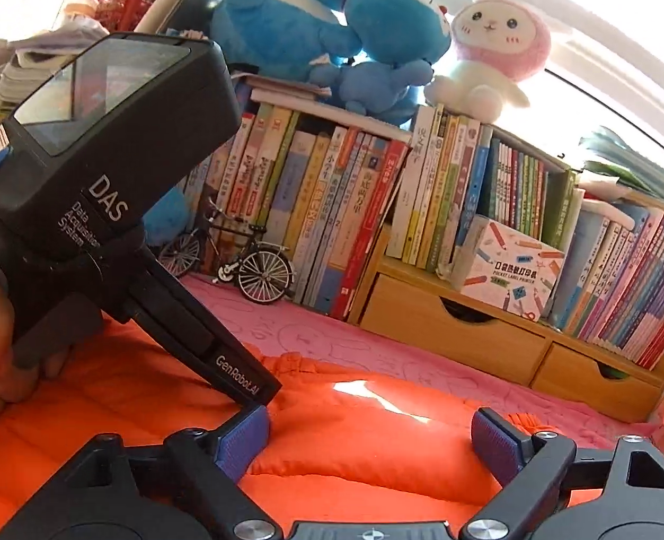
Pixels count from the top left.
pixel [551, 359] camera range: 0.441 metres
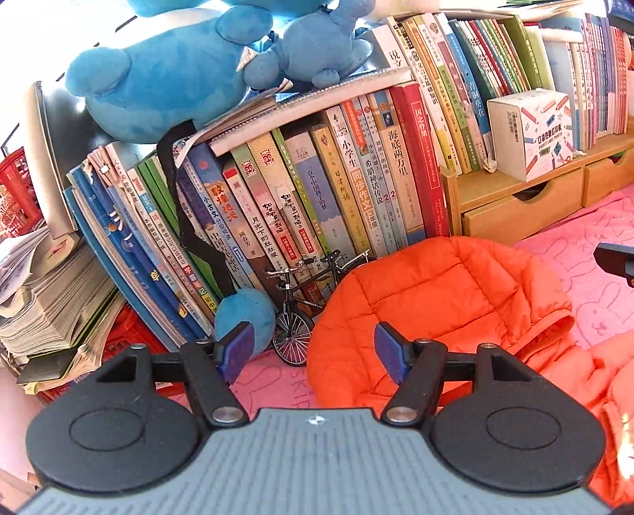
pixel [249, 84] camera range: 0.244 metres
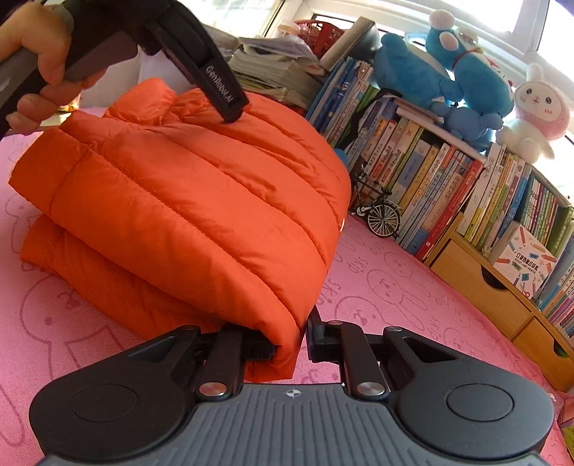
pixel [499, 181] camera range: 0.400 metres
